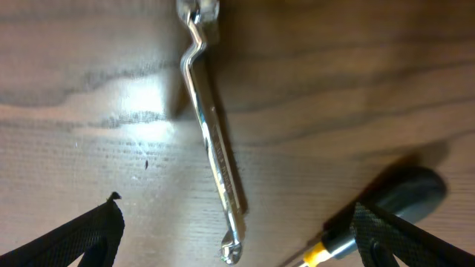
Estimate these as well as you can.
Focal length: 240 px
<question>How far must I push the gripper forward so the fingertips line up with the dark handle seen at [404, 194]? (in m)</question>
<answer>0.027</answer>
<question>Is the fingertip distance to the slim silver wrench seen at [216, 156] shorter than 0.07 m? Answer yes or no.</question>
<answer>Yes</answer>
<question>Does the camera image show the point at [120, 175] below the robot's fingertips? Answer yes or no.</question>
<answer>No</answer>
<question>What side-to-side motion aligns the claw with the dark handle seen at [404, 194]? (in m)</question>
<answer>right 0.087</answer>
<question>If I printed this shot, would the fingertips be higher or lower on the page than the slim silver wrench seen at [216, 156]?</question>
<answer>Lower</answer>
